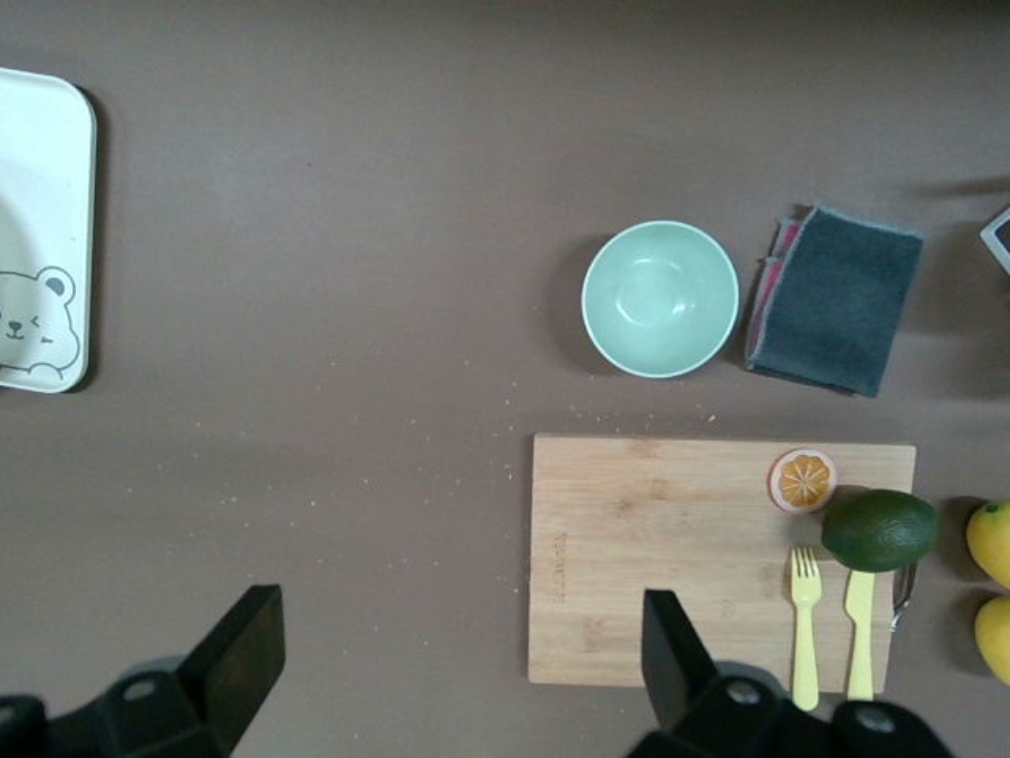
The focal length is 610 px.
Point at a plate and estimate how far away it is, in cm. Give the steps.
Pixel: (48, 119)
Edge pixels: (48, 76), (48, 392)
Size in the image = 392 - 76 = 316 px
True size ≈ 26.6 cm
Depth = focal length * true size / size in the image = 610 * 26.6 / 316 = 51.3 cm
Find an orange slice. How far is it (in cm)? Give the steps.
Pixel: (800, 477)
Edge pixels: (769, 480), (837, 480)
Size in the image = 837 - 769 = 68 px
True size ≈ 5.9 cm
Depth = focal length * true size / size in the image = 610 * 5.9 / 68 = 52.9 cm
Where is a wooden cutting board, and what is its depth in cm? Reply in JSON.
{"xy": [636, 514], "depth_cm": 53.3}
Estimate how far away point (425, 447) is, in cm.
54.4
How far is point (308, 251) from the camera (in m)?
0.519
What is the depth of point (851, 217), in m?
0.489
